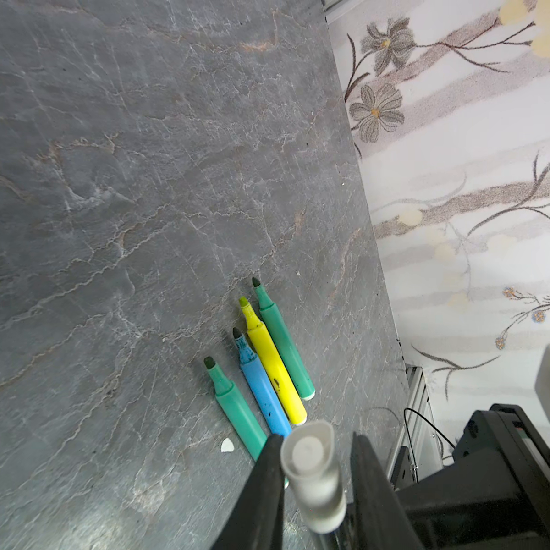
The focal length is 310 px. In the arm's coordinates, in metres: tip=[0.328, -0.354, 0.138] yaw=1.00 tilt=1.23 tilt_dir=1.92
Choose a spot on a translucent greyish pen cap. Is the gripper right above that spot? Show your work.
Translucent greyish pen cap: pixel (309, 463)
Where the gripper would land: (99, 435)
Gap right in the image ≈ -0.014 m, after correcting for the viewing angle (in raw pixels, the point is right of the landing spot)
Gap up in the image ≈ -0.001 m
Image right, in the arm's axes = (cos(yaw), sin(yaw)) = (cos(1.00), sin(1.00)) = (0.540, 0.841)
Image up, in the arm's axes = (-sin(yaw), cos(yaw)) = (-0.841, 0.540)
Move = gap right × image right + gap up × image up = -0.014 × (0.540, 0.841) + (-0.001) × (-0.841, 0.540) = (-0.007, -0.012) m
New position = tip + move = (0.328, -0.354) + (-0.007, -0.012) = (0.321, -0.366) m
Distance to move = √((-0.007)² + (-0.012)²) = 0.014 m
Lined up (within 0.02 m)? 0.014 < 0.02, so yes
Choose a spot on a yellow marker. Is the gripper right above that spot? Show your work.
Yellow marker: pixel (275, 369)
Where the gripper would land: (99, 435)
Gap right in the image ≈ 0.119 m
Gap up in the image ≈ 0.038 m
Image right, in the arm's axes = (cos(yaw), sin(yaw)) = (cos(1.00), sin(1.00)) = (0.540, 0.841)
Image up, in the arm's axes = (-sin(yaw), cos(yaw)) = (-0.841, 0.540)
Move = gap right × image right + gap up × image up = 0.119 × (0.540, 0.841) + 0.038 × (-0.841, 0.540) = (0.032, 0.121) m
New position = tip + move = (0.328, -0.354) + (0.032, 0.121) = (0.360, -0.233) m
Distance to move = √(0.032² + 0.121²) = 0.125 m
Lined up (within 0.02 m)? 0.125 ≥ 0.02, so no
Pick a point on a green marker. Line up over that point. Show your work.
Green marker: pixel (269, 310)
Where the gripper would land: (99, 435)
Gap right in the image ≈ 0.106 m
Gap up in the image ≈ 0.082 m
Image right, in the arm's axes = (cos(yaw), sin(yaw)) = (cos(1.00), sin(1.00)) = (0.540, 0.841)
Image up, in the arm's axes = (-sin(yaw), cos(yaw)) = (-0.841, 0.540)
Move = gap right × image right + gap up × image up = 0.106 × (0.540, 0.841) + 0.082 × (-0.841, 0.540) = (-0.012, 0.133) m
New position = tip + move = (0.328, -0.354) + (-0.012, 0.133) = (0.316, -0.221) m
Distance to move = √((-0.012)² + 0.133²) = 0.134 m
Lined up before the move (within 0.02 m)? 0.134 ≥ 0.02, so no
